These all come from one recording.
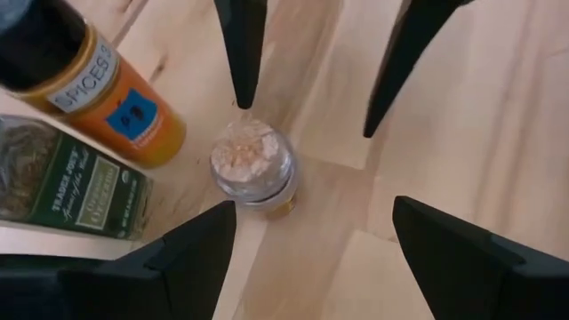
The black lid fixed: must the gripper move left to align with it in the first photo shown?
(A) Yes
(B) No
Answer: (A)
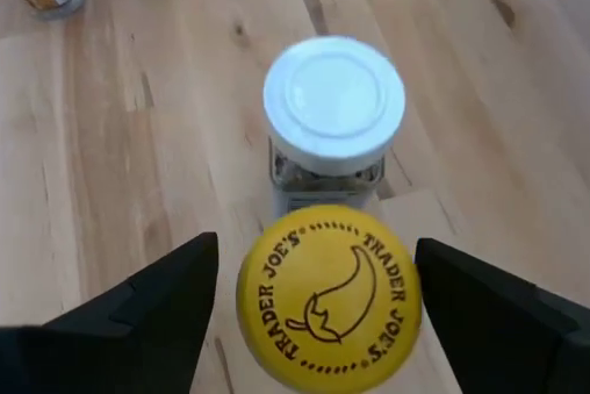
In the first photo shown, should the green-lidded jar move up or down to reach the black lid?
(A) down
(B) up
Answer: (B)
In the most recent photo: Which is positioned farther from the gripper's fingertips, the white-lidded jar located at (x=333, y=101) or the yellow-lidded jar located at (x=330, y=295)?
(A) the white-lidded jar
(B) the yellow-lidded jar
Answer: (A)
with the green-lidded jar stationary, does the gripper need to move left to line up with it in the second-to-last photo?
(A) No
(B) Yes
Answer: (B)
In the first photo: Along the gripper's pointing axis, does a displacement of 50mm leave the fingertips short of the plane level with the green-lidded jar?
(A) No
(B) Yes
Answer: (A)
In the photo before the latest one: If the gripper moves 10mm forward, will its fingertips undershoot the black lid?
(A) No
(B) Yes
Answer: (B)
